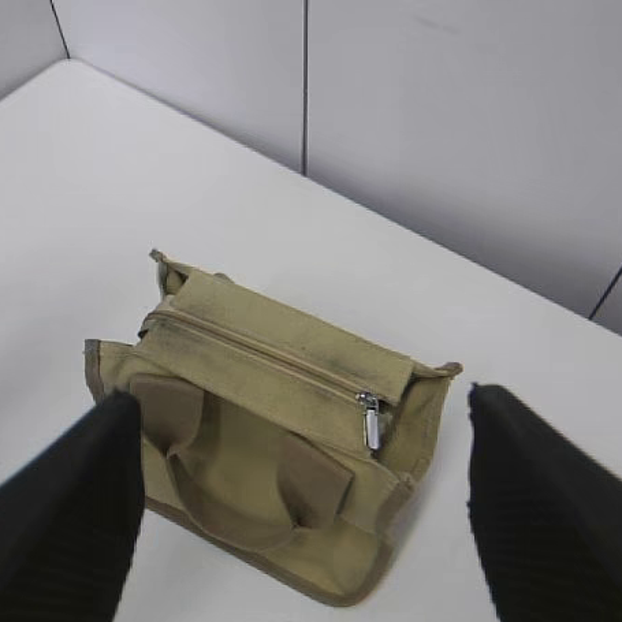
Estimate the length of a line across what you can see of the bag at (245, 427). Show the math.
True span ≈ 24.2 cm
Opposite edges: (85, 367), (415, 492)
Span in the image = √((415 − 85)² + (492 − 367)²) = 353 px
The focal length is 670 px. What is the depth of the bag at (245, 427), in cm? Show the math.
Depth = focal length × true span / span in the image = 670 × 24.2 / 353 = 45.9 cm
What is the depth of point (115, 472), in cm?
10.1
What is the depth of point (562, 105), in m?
0.583
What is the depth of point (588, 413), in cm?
64.0
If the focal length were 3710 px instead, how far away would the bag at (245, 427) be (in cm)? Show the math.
Depth = focal length × true span / span in the image = 3710 × 24.2 / 353 = 254.3 cm
